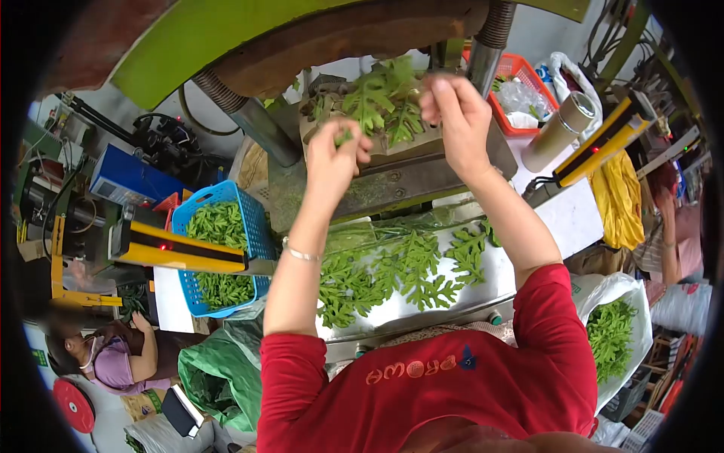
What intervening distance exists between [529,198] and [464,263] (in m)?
0.184

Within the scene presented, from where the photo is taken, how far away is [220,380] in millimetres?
602

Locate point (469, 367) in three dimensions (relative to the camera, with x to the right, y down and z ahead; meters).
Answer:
(0.123, 0.167, 0.219)

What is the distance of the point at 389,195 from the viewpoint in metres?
0.385

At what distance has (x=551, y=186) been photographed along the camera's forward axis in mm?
302

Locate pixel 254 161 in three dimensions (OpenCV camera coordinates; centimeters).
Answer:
(-44.4, -25.8, 81.9)

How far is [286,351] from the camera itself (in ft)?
0.842

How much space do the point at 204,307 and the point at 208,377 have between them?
31.4cm

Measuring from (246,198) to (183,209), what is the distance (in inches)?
9.11

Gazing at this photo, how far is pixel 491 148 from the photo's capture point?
0.364 metres

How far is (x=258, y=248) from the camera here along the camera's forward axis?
0.574 metres

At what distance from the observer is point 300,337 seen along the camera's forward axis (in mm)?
272

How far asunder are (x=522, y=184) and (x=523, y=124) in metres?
0.140

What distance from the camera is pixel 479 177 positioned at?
0.237 m

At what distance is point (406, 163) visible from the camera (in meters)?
0.369

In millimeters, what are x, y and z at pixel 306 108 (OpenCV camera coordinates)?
(-110, -215, 374)

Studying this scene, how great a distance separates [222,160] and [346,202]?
125.1 cm
